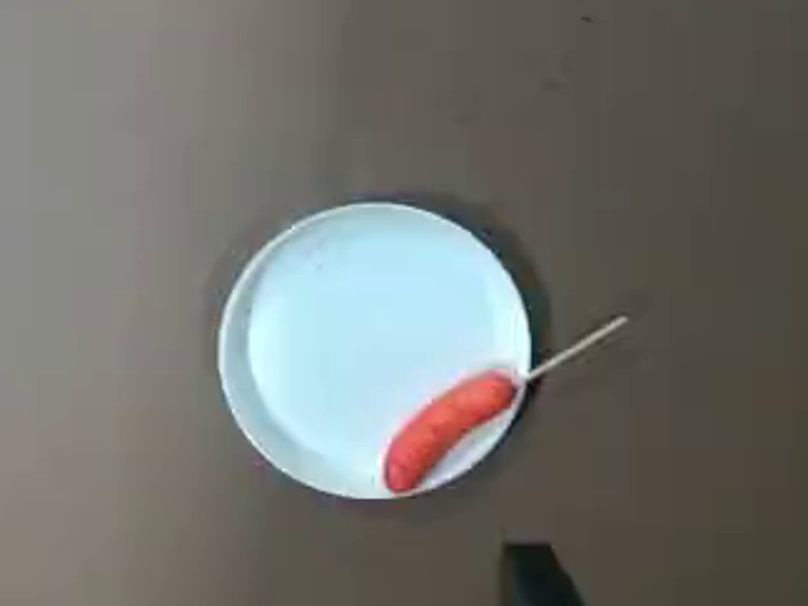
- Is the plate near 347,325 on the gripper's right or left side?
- Right
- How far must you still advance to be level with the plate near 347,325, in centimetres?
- Around 41.9 centimetres
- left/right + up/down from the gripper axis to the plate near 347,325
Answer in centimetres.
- Right by 5.0 centimetres, down by 6.1 centimetres
